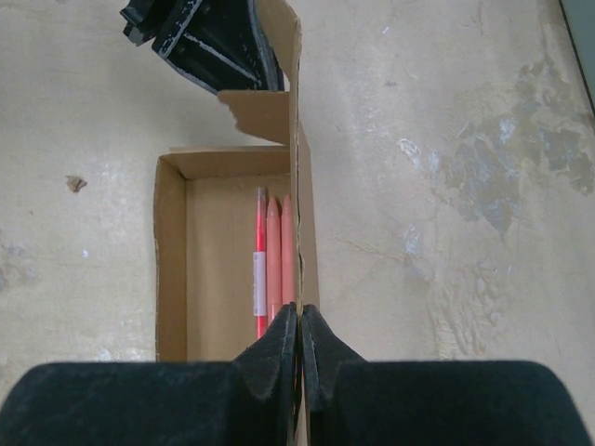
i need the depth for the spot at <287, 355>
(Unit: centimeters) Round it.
9 cm.

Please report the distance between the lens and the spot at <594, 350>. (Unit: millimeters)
313 mm.

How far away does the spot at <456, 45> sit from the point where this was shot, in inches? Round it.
14 in.

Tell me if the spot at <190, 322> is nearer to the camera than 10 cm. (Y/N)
N.

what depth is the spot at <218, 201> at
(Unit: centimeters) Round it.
32 cm.

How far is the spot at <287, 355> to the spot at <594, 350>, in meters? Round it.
0.33 m.

